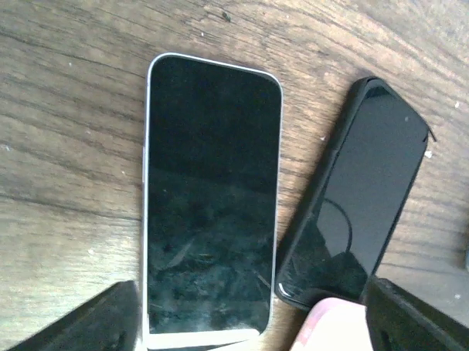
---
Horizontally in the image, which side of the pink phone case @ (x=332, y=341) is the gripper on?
left
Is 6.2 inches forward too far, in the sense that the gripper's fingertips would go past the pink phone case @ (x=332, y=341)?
yes
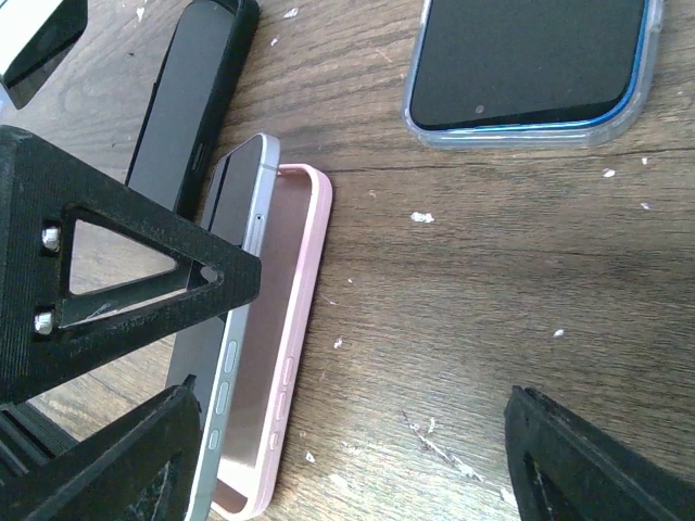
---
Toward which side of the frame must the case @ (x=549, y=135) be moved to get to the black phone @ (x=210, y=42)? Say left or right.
left
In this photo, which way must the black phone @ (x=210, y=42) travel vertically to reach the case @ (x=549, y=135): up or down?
down
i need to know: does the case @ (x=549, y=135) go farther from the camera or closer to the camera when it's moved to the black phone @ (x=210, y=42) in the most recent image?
farther
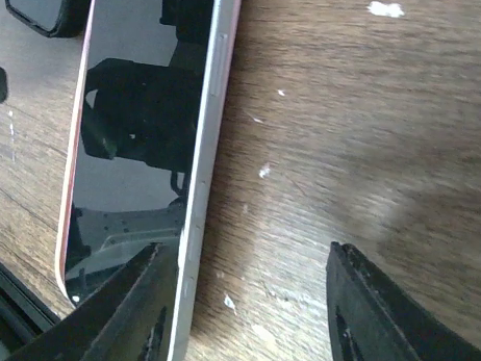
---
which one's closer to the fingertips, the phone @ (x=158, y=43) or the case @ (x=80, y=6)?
the phone
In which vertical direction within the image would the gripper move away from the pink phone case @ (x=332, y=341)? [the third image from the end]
up
